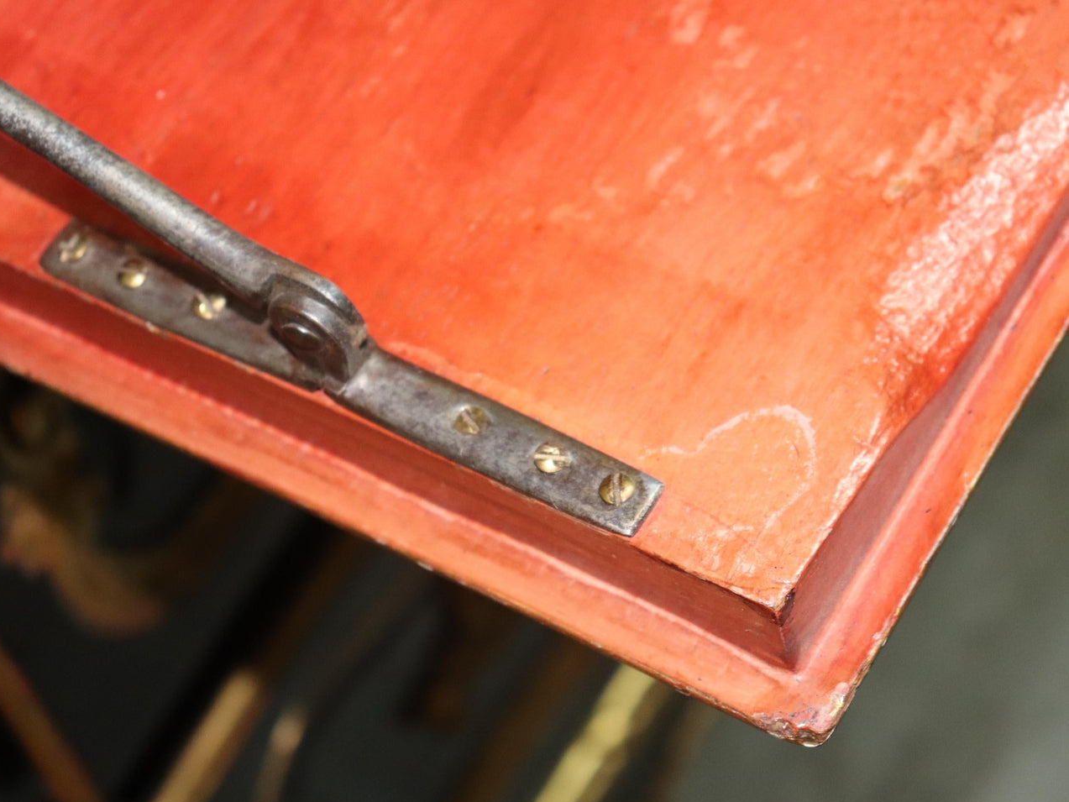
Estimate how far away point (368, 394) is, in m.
0.79
